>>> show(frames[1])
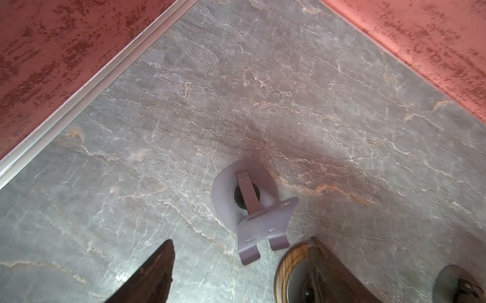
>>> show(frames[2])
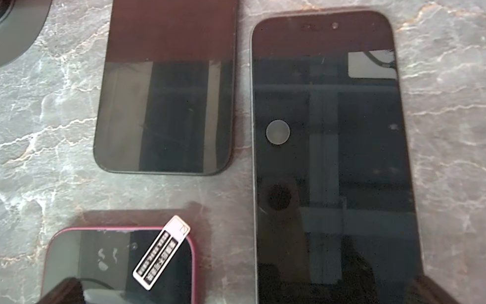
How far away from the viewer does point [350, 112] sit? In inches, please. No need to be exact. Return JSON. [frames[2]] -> {"estimate_in": 6}
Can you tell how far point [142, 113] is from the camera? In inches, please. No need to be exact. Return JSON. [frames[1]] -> {"estimate_in": 9}
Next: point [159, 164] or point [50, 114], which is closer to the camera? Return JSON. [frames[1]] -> {"estimate": "point [159, 164]"}
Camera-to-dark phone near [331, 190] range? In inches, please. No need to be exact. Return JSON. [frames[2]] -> {"estimate_in": 6}
